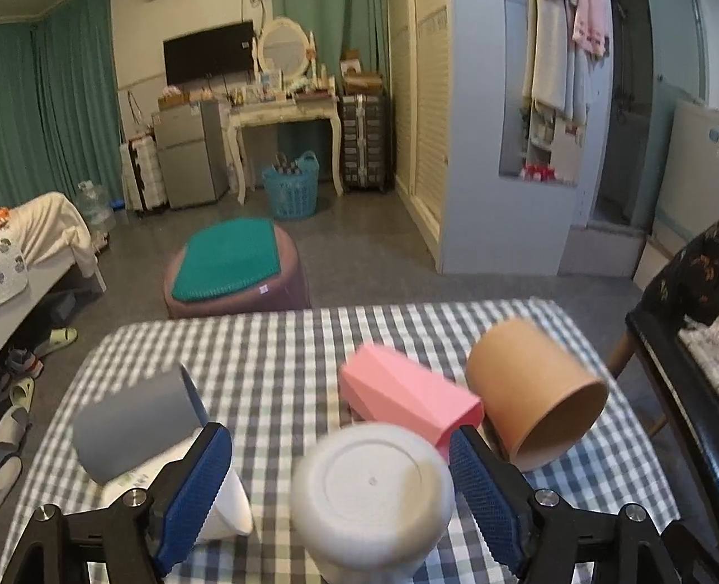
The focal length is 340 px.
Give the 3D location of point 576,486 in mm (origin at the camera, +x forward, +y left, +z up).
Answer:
(189, -166, -137)

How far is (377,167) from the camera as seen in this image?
2.25 meters

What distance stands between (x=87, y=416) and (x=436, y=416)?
23.3 cm

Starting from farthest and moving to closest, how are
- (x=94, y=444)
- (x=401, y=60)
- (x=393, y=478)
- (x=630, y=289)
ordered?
(x=401, y=60) > (x=630, y=289) > (x=94, y=444) > (x=393, y=478)

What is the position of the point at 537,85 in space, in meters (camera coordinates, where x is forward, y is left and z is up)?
(0.948, -0.634, 0.760)

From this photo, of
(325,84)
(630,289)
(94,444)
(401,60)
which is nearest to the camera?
(94,444)

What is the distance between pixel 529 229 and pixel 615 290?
24.64 inches

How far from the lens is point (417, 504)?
0.11 meters

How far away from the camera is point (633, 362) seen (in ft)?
3.24

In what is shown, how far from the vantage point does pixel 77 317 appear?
123.5cm

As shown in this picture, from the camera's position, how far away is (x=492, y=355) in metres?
0.23

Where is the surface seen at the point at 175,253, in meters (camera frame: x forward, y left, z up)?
(1.707, 1.009, 0.240)

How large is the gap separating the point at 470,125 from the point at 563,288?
82.5cm

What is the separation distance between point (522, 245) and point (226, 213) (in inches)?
71.12

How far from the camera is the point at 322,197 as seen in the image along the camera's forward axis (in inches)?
90.42

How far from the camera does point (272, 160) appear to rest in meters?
2.42

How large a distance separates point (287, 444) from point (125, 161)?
9.096 feet

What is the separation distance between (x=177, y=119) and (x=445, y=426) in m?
2.59

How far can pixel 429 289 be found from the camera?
4.436ft

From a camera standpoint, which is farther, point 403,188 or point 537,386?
point 403,188

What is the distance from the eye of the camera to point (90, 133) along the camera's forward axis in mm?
2211

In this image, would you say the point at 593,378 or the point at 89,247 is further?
the point at 89,247

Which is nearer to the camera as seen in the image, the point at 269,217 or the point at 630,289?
the point at 630,289
